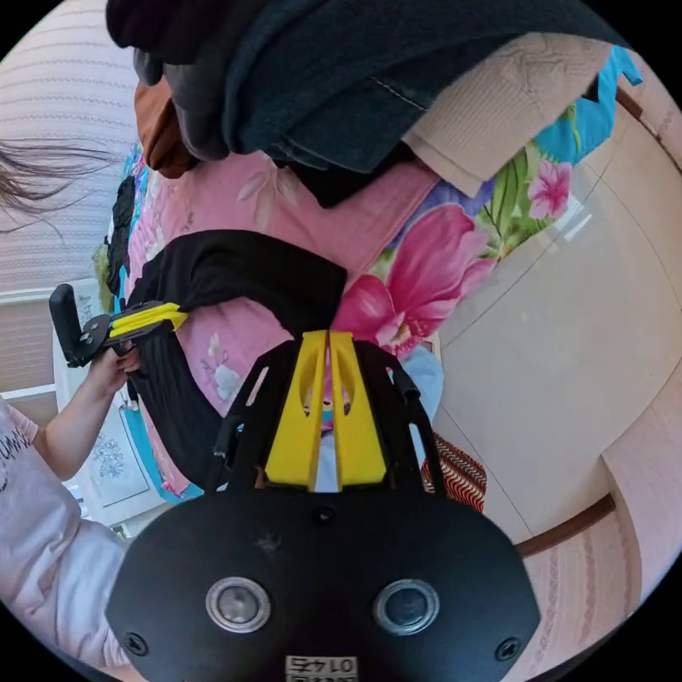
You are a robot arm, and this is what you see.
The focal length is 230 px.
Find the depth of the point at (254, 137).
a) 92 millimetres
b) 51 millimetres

a

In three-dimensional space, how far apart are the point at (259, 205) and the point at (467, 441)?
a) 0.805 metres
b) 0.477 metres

a

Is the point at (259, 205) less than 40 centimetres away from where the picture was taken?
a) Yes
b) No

a

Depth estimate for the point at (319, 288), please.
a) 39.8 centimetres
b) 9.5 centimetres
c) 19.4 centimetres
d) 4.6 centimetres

c

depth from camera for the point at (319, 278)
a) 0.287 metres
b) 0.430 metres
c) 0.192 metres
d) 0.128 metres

c

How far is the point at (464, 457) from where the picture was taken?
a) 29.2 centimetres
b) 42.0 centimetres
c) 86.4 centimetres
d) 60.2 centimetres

d

